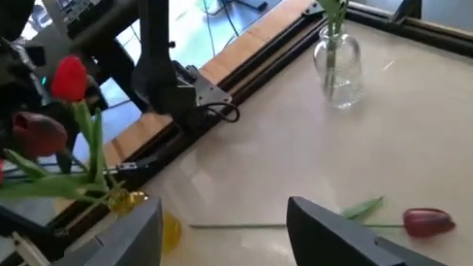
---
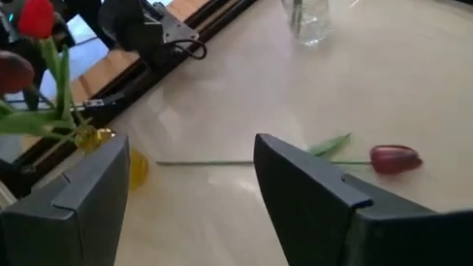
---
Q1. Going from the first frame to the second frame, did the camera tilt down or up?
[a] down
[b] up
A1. [a] down

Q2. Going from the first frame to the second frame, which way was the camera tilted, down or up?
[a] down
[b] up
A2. [a] down

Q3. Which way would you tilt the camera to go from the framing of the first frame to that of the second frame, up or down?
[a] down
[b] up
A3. [a] down

